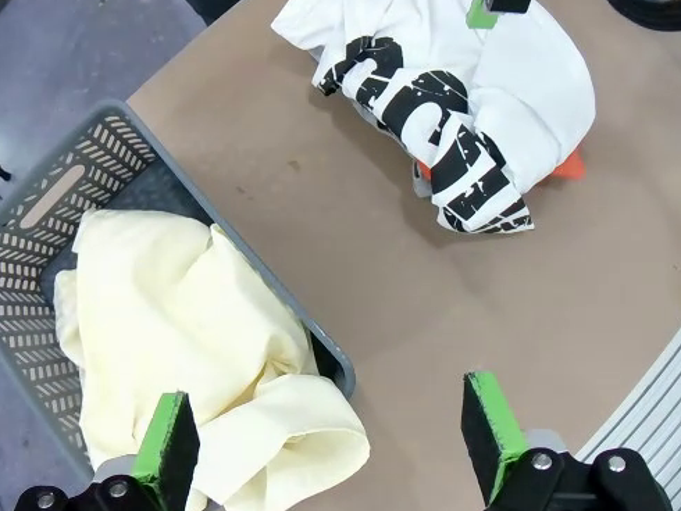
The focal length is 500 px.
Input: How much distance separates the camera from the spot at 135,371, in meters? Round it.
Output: 0.37
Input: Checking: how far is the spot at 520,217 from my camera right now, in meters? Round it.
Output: 0.42
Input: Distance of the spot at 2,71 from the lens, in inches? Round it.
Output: 58
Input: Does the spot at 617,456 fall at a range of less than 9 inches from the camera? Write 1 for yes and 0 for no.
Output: 1
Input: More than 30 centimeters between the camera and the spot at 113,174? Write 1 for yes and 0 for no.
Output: 1
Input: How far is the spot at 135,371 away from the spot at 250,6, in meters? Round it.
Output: 0.40
